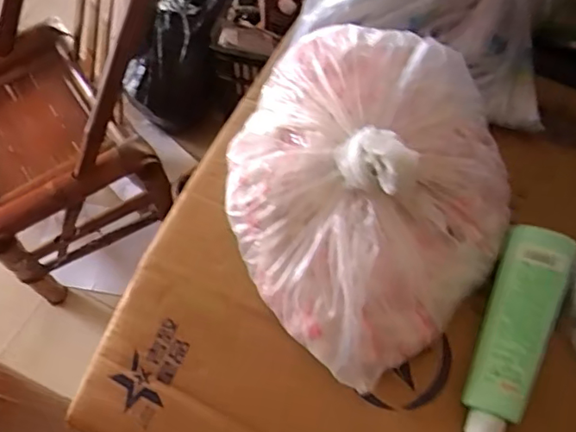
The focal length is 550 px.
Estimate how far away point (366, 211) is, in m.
0.342
